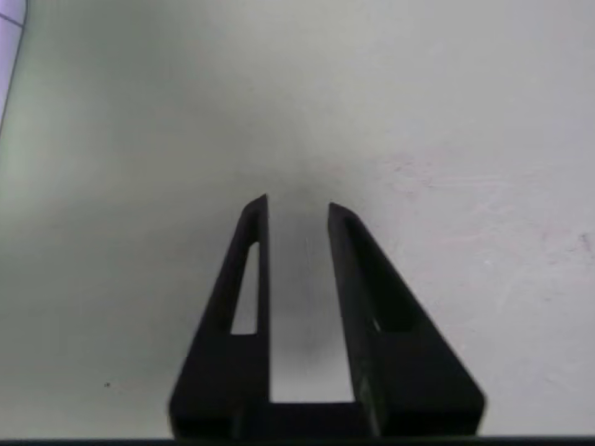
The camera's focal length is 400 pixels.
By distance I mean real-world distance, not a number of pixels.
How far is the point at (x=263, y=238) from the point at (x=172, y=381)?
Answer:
Close to 7.1 centimeters.
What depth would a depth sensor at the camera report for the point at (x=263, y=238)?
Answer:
Roughly 12.8 centimeters.
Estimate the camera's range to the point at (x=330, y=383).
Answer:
Its depth is about 15.1 centimeters.
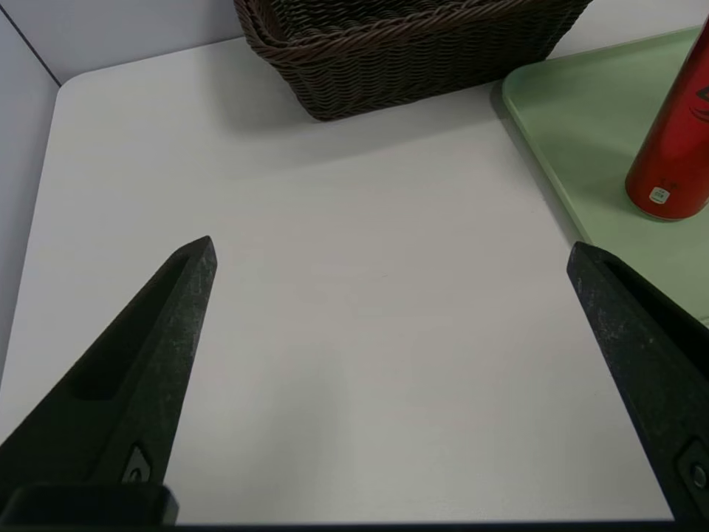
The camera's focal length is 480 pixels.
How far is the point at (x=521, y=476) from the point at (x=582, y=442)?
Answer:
Close to 4.2 centimeters.
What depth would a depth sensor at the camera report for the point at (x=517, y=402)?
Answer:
Roughly 28.9 centimeters.
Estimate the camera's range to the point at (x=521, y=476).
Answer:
Its depth is about 26.7 centimeters.
